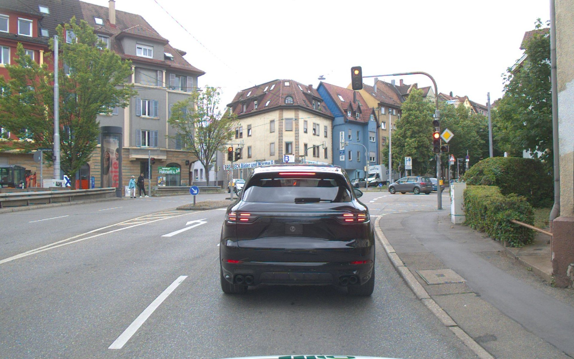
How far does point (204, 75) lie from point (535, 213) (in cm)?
5303

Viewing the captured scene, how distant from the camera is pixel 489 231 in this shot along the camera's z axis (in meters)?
10.2

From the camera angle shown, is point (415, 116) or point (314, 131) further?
point (314, 131)

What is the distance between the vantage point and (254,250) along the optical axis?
5.66 m

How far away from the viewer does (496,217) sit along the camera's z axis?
933 centimetres

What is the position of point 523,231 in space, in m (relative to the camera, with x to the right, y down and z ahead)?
(4.12, 0.92, 8.58)

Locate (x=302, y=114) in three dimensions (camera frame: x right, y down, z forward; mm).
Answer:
(1537, -8658, 70520)

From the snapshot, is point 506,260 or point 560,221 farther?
point 506,260

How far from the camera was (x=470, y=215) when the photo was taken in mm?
12353

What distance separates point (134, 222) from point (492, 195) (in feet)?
35.2

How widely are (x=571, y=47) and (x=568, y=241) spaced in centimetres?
243

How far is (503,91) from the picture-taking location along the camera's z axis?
16.2m

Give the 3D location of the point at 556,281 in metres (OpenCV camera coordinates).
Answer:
(3.43, 1.29, 6.26)

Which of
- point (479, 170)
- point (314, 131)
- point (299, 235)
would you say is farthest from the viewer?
point (314, 131)

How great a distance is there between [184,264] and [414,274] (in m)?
3.82

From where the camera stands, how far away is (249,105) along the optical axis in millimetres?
76155

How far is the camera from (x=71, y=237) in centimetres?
1157

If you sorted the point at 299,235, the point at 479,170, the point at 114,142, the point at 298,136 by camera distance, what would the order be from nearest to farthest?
the point at 299,235
the point at 479,170
the point at 114,142
the point at 298,136

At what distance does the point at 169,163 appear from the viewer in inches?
2193

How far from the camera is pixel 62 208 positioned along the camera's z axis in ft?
76.6

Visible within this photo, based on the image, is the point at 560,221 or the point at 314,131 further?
the point at 314,131

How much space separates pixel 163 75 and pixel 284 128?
65.8 ft

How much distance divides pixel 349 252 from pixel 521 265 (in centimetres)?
347
